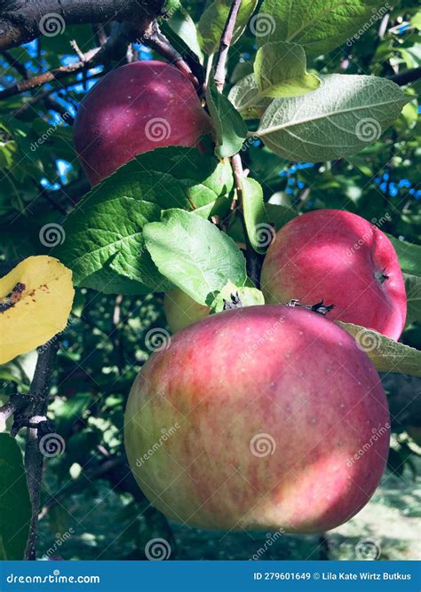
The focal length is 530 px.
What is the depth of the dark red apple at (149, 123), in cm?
21.5
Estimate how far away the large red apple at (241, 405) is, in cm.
15.5
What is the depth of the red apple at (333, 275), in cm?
20.2
